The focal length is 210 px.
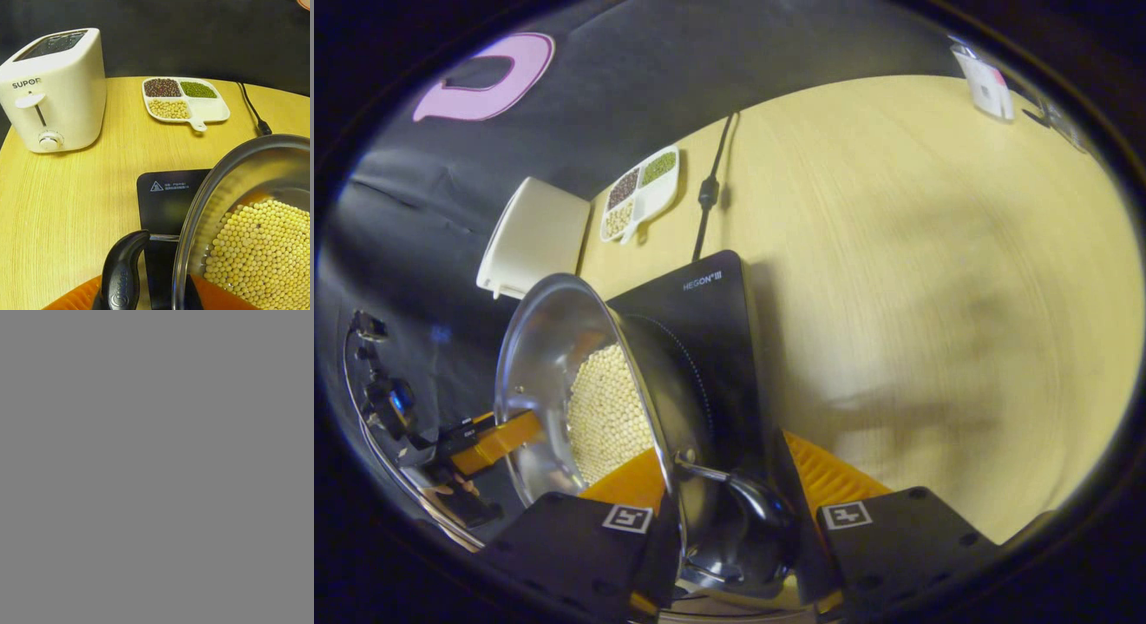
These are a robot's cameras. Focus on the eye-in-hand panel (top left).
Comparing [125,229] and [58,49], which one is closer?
[125,229]

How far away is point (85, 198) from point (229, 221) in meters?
0.174

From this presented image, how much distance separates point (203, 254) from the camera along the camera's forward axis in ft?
0.518

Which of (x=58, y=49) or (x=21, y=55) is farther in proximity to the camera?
(x=58, y=49)

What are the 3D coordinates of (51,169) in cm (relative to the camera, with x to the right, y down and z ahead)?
(-14.8, 1.9, 27.4)

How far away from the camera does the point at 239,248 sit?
160 mm

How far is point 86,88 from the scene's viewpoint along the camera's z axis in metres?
0.229

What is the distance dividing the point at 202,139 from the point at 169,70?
237 millimetres

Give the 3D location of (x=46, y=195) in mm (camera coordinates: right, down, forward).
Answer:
(-144, 56, 247)

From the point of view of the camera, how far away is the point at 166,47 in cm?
40.7

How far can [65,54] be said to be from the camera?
19.0cm

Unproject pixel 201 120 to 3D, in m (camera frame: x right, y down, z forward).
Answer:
(0.077, -0.066, 0.343)

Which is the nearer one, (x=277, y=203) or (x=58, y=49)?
(x=277, y=203)

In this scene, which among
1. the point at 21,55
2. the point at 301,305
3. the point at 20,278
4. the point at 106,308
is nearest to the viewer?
the point at 106,308

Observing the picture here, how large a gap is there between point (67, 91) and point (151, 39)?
0.279 m

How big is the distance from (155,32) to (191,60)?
11.2 cm

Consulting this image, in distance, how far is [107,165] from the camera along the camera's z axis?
28.6cm

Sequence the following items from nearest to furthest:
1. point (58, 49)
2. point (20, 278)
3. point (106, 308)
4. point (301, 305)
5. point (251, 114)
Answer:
point (106, 308)
point (301, 305)
point (20, 278)
point (58, 49)
point (251, 114)

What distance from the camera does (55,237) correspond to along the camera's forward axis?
21.0cm

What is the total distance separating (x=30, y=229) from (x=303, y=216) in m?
0.328

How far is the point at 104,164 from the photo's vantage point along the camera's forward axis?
0.940 ft

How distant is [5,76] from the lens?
0.173 metres

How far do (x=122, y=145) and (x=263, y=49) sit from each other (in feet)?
1.456
